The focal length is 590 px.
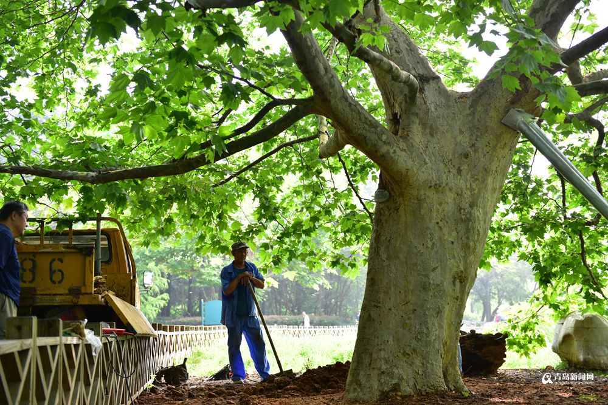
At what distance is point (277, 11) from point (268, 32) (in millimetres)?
170

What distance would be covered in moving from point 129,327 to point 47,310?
45.2 inches

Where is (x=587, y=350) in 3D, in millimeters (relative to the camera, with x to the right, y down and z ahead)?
(5336, 2797, 11078)

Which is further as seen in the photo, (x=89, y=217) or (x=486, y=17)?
(x=89, y=217)

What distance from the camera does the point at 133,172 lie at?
6.32m

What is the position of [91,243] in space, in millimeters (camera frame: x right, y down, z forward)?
(-3311, 635, 9156)

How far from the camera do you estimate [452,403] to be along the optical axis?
5.13 m

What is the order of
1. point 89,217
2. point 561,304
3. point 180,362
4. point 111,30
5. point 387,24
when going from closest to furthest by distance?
point 111,30 < point 387,24 < point 89,217 < point 561,304 < point 180,362

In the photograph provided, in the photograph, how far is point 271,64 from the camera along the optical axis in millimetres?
5840

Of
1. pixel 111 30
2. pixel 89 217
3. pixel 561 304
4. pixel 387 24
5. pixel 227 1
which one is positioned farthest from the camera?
pixel 561 304

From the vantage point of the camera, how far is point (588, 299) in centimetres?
939

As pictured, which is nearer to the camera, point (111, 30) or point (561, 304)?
point (111, 30)

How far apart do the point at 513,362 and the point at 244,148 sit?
11300 millimetres

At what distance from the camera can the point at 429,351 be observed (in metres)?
5.62

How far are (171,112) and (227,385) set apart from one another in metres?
4.74

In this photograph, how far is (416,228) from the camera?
5.88m

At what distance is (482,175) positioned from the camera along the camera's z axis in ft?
20.3

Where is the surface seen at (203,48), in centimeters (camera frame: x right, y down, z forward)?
(-74, -113, 432)

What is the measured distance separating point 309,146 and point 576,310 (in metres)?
6.72

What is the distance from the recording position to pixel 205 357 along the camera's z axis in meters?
16.6

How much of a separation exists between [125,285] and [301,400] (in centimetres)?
426

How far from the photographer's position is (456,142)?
20.4ft

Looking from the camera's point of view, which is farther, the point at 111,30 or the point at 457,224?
the point at 457,224
